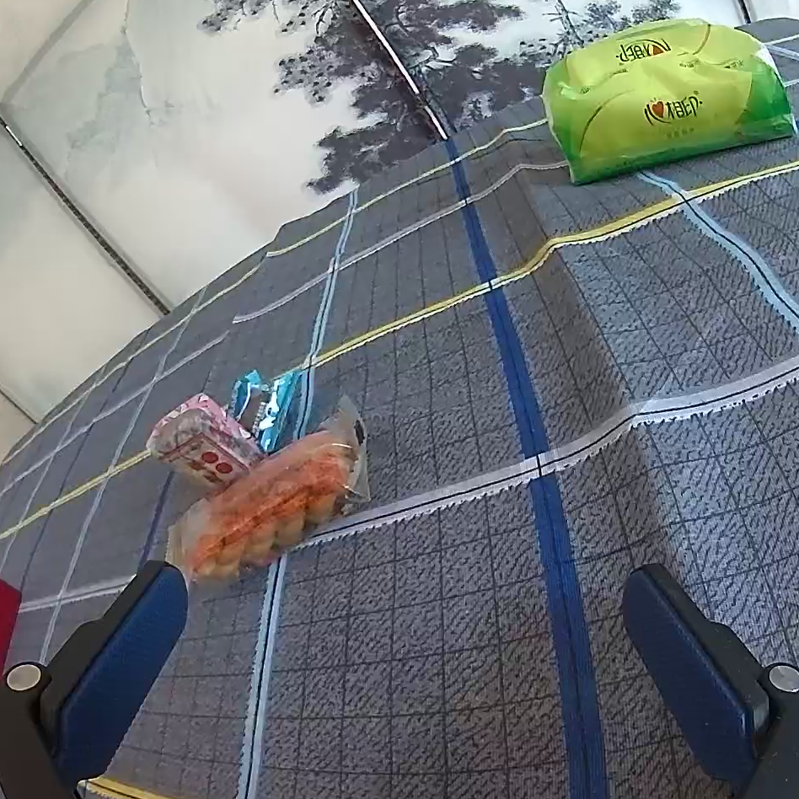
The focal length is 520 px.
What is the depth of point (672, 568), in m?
0.111
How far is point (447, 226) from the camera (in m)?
0.314
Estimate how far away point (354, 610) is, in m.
0.160
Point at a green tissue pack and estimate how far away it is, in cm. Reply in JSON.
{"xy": [655, 92], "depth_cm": 20.4}
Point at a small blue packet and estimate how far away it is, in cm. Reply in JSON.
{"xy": [266, 408], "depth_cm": 24.2}
